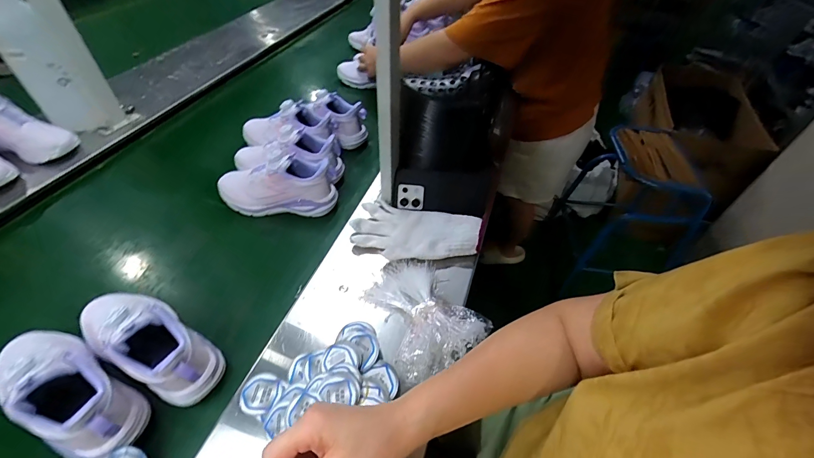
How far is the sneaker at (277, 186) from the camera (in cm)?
66.5
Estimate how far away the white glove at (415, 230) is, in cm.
59.8
